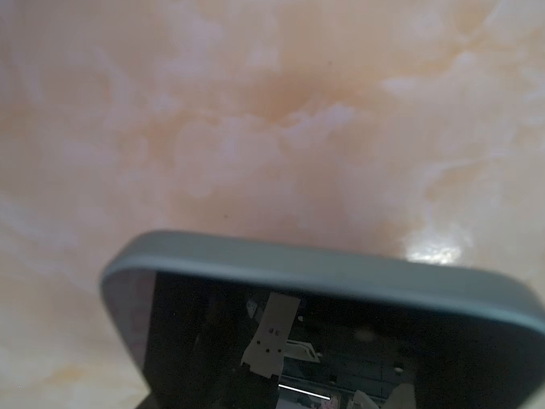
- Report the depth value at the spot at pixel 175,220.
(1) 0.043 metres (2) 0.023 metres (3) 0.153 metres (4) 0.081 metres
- 4
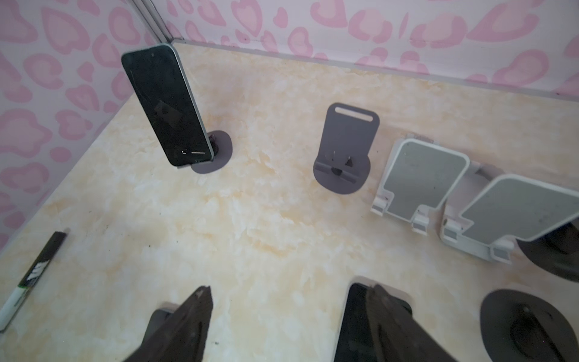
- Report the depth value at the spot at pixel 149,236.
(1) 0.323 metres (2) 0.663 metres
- 1
